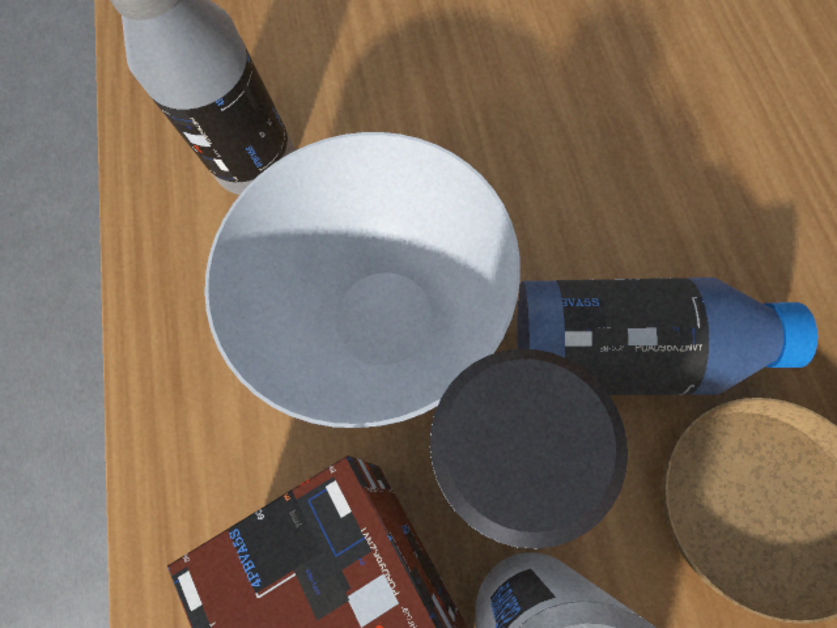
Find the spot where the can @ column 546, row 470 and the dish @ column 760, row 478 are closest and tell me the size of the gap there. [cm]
4.5
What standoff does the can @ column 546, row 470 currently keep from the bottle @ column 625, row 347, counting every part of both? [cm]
0.7
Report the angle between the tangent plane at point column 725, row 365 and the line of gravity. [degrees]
46
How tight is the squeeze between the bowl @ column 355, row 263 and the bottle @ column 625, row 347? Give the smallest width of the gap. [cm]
0.9
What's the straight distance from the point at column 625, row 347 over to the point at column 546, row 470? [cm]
10.9
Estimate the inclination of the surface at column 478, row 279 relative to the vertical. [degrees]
32
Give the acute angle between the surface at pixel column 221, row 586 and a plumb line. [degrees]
90
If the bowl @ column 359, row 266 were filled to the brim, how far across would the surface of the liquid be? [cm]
13.2
